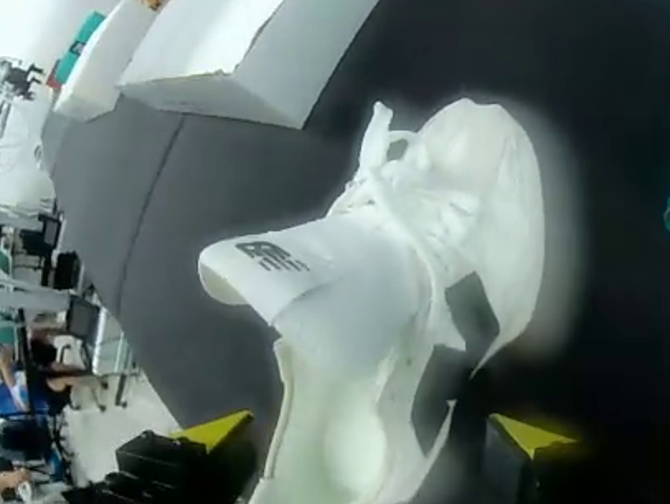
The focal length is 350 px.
Tell me how far into the scene the white shoe seen at 403,271 sits, measured from the camera. Answer in centimetres. Digits only.

13.2

From the camera's point of view, which is nearer: the spot at pixel 621,184 or the spot at pixel 393,420?

spot at pixel 393,420

Seen from the camera, which is farther off, the spot at pixel 329,347 or the spot at pixel 434,503?

spot at pixel 434,503

The spot at pixel 259,175: how much farther than the spot at pixel 462,351? Answer in centimetres. Digits only.

17.9

How far is the spot at pixel 116,202 from where the picture was taken? Answer in centimetres. Digits only.

56.2

Say how far the spot at pixel 116,202 is from the white shoe seen at 403,271. Answer in centimetres. Digits only.

62.5

